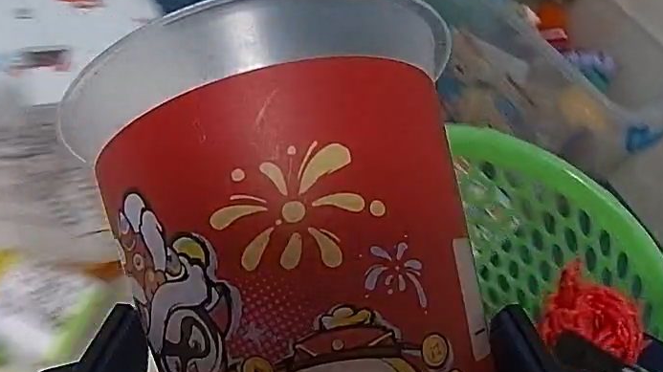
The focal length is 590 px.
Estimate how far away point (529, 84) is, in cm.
75.1
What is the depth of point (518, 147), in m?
0.437
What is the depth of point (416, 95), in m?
0.098
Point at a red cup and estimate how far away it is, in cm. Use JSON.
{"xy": [307, 324], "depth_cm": 8.4}
